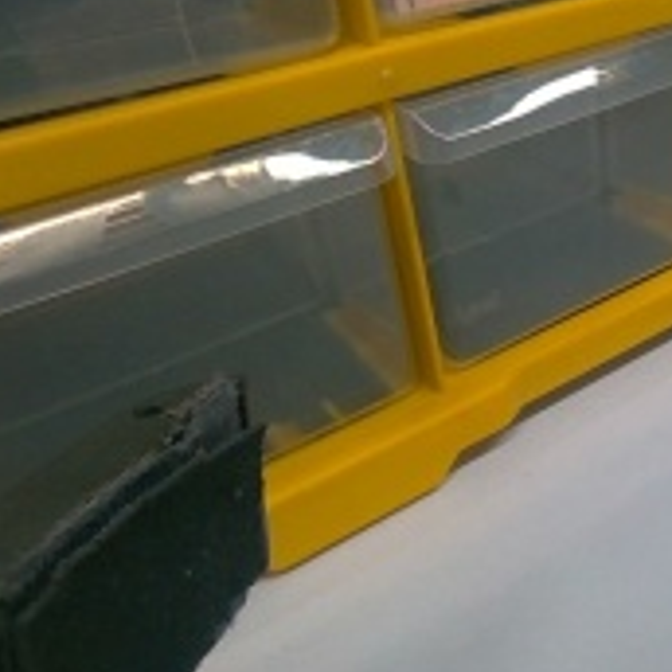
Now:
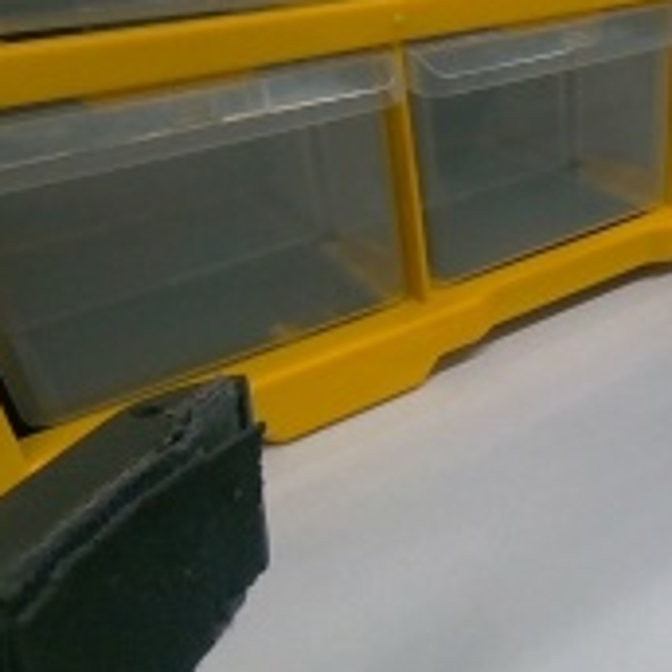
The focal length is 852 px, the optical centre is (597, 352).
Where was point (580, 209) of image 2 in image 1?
[618, 259]
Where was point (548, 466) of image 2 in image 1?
[592, 596]
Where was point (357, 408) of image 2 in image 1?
[368, 519]
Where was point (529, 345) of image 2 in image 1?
[565, 424]
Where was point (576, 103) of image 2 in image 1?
[609, 142]
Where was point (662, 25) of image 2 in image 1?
out of view
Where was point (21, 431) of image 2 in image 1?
out of view
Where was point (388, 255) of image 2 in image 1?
[396, 341]
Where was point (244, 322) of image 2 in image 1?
hidden
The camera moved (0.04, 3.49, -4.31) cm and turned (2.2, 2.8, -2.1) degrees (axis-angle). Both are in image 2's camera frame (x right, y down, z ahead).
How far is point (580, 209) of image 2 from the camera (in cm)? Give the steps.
Same point in image 1: (618, 259)
Lens distortion: small
Without the rotation = (618, 259) rotated by (-2.2, -2.8, 2.1) degrees = (579, 292)
Parallax in y = 292 − 209 = 83 px
Pixels from centre = 292 − 352 = -60 px
Depth = (focal length × move down − pixels from centre × move ahead) ÷ parallax = (852 × 3.49 − (-60) × (-4.31)) ÷ 83 = (2973.48 − 258.6) ÷ 83 = 2714.88 ÷ 83 = 32.7 cm
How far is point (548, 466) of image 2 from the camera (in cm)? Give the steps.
Same point in image 1: (592, 596)
Lens distortion: small
Without the rotation = (592, 596) rotated by (-2.2, -2.8, 2.1) degrees = (540, 631)
Parallax in y = 631 − 466 = 165 px
Pixels from centre = 631 − 352 = 279 px
Depth = (focal length × move down − pixels from centre × move ahead) ÷ parallax = (852 × 3.49 − 279 × (-4.31)) ÷ 165 = (2973.48 − (-1202.49)) ÷ 165 = 4175.97 ÷ 165 = 25.3 cm
